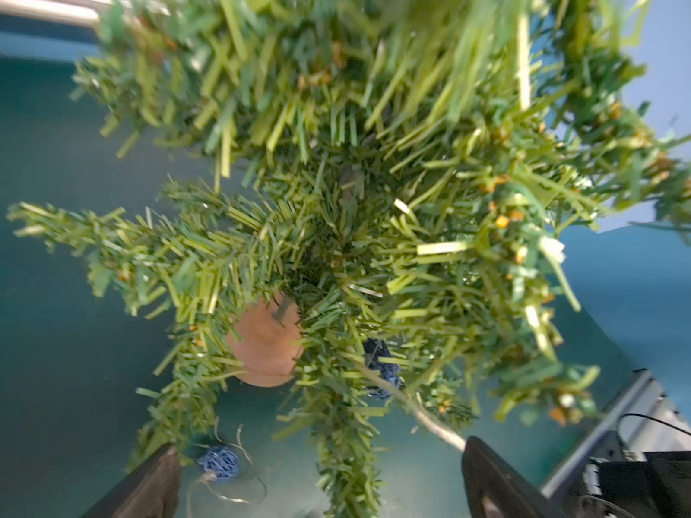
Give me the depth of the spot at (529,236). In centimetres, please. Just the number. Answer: 6.9
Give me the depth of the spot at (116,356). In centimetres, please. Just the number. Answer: 23.6
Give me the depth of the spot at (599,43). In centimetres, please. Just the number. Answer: 7.3
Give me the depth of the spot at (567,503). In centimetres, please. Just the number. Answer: 37.7
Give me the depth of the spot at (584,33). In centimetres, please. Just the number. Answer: 7.3
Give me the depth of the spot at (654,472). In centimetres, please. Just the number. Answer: 34.3
